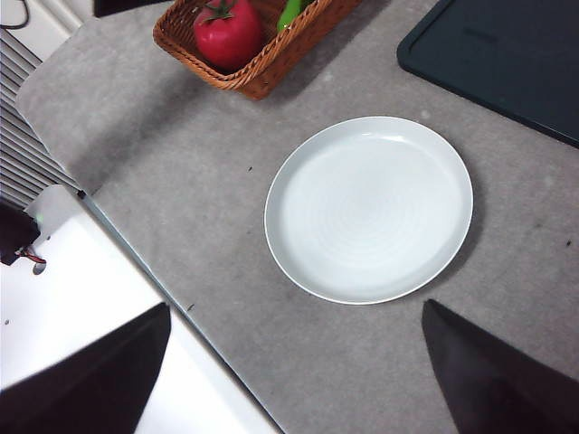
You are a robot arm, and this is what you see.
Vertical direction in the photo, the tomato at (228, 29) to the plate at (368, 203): down.
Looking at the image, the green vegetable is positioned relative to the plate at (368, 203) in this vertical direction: up.
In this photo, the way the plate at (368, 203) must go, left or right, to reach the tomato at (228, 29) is left.
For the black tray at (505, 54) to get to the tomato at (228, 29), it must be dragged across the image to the left.
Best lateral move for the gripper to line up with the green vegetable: left.
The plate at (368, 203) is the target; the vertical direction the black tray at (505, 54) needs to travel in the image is down.
